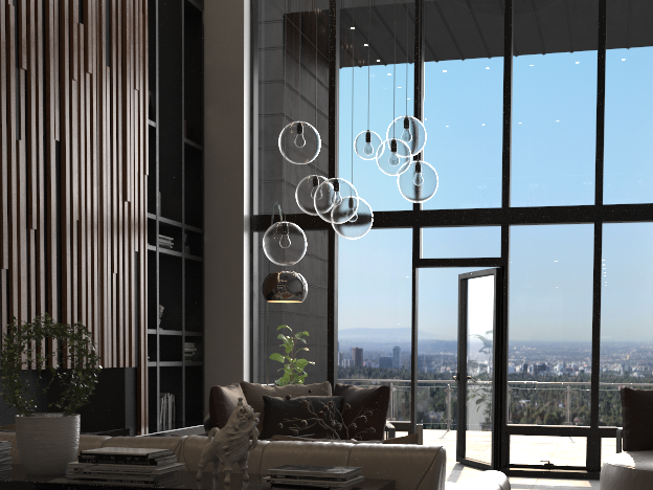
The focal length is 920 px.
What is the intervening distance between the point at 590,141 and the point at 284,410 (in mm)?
3871

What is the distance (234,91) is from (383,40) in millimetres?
1542

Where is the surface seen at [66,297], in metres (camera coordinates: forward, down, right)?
(6.74, 0.39, -1.86)

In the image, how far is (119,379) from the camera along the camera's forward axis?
24.7 feet

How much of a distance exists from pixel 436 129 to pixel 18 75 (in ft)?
13.3

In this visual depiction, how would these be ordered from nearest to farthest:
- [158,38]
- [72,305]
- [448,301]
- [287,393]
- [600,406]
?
[72,305] → [287,393] → [600,406] → [158,38] → [448,301]

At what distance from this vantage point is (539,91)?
29.0 ft

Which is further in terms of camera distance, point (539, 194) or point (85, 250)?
point (539, 194)

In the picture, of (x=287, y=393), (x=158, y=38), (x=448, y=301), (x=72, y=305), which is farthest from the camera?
(x=448, y=301)

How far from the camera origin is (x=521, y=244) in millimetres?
8719

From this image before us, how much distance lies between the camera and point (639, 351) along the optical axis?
325 inches

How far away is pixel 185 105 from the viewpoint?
9.59 meters

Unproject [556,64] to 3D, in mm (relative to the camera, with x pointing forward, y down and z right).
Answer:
(8832, -1666, 2154)

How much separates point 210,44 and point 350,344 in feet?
10.7

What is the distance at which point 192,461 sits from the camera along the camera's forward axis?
330 cm

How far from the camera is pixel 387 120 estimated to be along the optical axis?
9.26 m

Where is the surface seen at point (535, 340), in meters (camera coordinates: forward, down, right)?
(8.57, 0.90, 1.98)

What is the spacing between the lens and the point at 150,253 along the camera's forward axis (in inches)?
333

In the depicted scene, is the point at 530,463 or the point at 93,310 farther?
the point at 530,463

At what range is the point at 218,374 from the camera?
922 centimetres

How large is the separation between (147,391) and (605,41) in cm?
516

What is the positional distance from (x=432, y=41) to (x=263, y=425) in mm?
4203

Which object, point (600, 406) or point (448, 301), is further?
point (448, 301)
